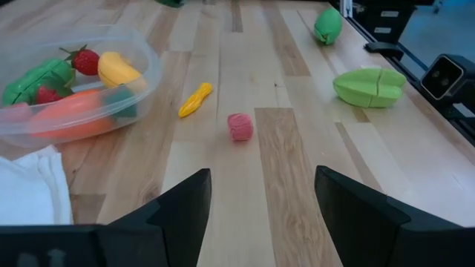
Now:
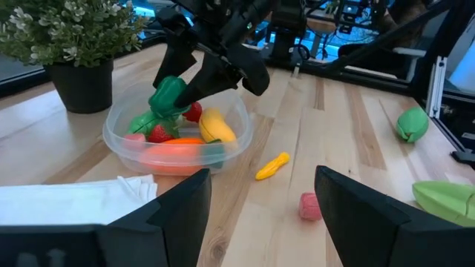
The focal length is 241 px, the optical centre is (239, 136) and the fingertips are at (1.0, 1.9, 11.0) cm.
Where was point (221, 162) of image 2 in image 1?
[133, 107]
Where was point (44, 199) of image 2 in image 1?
out of view
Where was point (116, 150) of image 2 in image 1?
out of view
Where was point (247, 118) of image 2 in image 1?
[149, 50]
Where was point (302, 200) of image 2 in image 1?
[229, 123]
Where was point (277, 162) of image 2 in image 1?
[200, 93]
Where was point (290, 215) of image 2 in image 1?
[222, 142]
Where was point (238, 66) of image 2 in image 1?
out of view
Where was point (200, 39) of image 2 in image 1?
out of view
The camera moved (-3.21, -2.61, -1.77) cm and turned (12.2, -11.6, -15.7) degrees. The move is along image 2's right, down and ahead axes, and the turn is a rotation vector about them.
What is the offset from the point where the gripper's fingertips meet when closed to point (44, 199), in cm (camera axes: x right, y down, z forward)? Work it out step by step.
Match in image 1: out of view, so can't triangulate
Depth by eye: about 22.7 cm
Right of the camera: about -18.7 cm
Down from the camera: about 6.1 cm
Offset = (right, down, depth) - fingertips = (-18.7, 6.1, 22.7) - (1.0, 1.9, 11.0) = (-19.7, 4.2, 11.7) cm
If I closed now, would that point be between the fingertips? no
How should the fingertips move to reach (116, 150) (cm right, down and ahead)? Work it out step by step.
Match in image 1: out of view, so can't triangulate
Depth by eye: about 24.7 cm
Right of the camera: about -12.8 cm
Down from the camera: about 1.5 cm
Offset = (right, down, depth) - fingertips = (-12.8, 1.5, 24.7) - (1.0, 1.9, 11.0) = (-13.8, -0.4, 13.7) cm
If I closed now, would that point be between the fingertips? no
